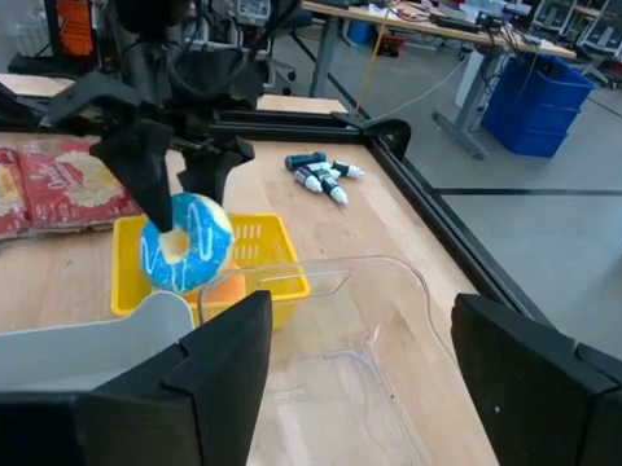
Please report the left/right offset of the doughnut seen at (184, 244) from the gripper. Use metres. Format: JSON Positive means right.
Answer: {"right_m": -0.117}
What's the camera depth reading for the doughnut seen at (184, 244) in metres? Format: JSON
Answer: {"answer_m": 0.328}
